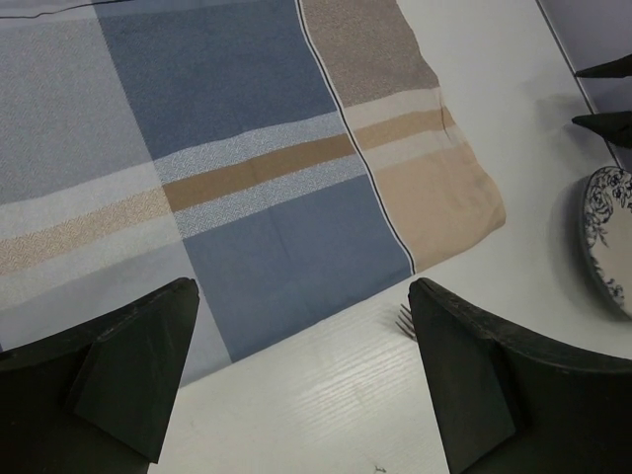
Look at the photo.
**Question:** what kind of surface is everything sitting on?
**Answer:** it's a plain, pale whitish surface.

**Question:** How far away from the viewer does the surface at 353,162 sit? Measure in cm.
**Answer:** ~42.0 cm

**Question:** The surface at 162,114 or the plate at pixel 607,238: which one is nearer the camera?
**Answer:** the surface at 162,114

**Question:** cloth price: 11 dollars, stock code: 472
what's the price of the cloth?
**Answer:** 11 dollars

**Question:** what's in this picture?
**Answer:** a striped cloth in blue, grey and tan lies on a pale surface, with a patterned plate at the right edge, the tip of a fork peeking out, and dark gripper fingers in front.

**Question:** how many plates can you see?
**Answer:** there's one plate, partly in view.

